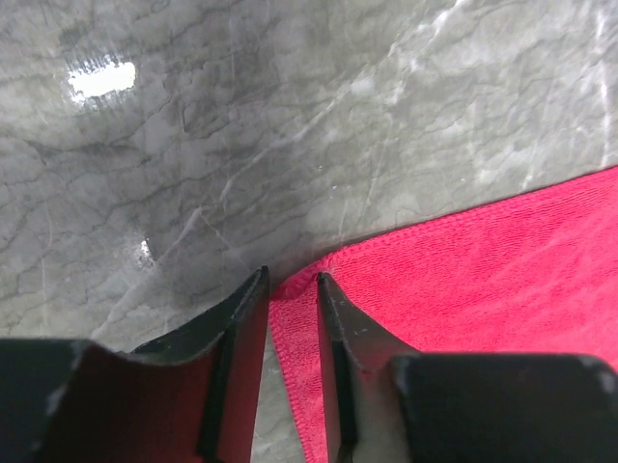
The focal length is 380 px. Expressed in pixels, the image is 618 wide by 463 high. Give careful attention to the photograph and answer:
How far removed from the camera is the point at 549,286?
0.209m

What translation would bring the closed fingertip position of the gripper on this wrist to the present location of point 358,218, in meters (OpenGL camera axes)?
(0.027, 0.024, -0.006)

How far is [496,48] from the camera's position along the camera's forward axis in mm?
142

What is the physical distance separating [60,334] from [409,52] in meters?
0.163

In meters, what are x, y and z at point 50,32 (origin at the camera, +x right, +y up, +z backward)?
(-0.070, 0.055, -0.101)

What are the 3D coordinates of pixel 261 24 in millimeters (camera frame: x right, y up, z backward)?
(-14, 65, -116)

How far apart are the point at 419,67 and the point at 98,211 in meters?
0.122

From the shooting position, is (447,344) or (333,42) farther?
(447,344)

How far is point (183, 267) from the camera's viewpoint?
141 mm

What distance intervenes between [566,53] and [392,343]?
14.9cm

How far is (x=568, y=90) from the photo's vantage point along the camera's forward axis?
160 mm

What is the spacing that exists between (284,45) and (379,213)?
7.4 cm

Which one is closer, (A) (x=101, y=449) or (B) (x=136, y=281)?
(A) (x=101, y=449)

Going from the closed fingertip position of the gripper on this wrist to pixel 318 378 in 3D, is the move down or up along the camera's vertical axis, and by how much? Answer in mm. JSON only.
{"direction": "down", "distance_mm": 53}

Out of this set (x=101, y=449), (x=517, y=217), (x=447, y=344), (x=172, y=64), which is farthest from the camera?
(x=447, y=344)

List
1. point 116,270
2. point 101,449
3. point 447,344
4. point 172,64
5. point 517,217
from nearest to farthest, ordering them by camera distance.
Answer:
1. point 101,449
2. point 172,64
3. point 116,270
4. point 517,217
5. point 447,344

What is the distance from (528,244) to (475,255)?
32mm

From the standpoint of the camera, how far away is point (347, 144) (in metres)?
0.140

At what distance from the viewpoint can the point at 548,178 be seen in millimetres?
178

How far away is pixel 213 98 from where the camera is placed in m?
0.120

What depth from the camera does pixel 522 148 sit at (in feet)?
0.542

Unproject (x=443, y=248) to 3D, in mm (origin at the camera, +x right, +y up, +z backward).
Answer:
(63, -7, -174)

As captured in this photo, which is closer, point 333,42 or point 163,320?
point 333,42

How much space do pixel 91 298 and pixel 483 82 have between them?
169 millimetres

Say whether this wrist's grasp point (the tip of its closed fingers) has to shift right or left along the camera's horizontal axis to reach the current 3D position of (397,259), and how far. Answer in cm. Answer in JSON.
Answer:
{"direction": "right", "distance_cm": 4.6}

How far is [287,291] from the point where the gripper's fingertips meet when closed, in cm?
1.2

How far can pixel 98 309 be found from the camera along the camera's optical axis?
0.138 metres
